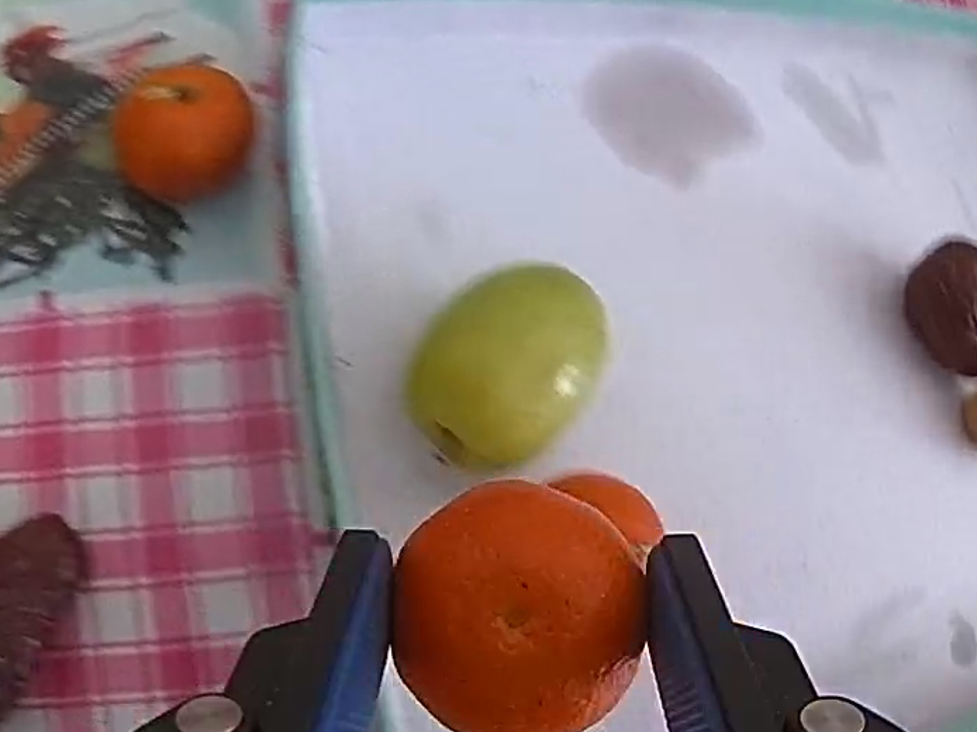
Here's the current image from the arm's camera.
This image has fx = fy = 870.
Q1. Comparing closeness to the camera, which of these claims is a mistake: the green fruit near x=506, y=368 is nearer or the orange near x=521, y=597 is nearer?
A1. the green fruit is nearer

Q2. With two side-by-side cameras at this spot, which would have the bigger pixel offset between views: the orange near x=521, y=597 or the green fruit near x=506, y=368?
A2. the orange

Q3. After turning the picture upside down, would the orange near x=521, y=597 end up nearer the bottom edge than the green fruit near x=506, y=368?
A3. no

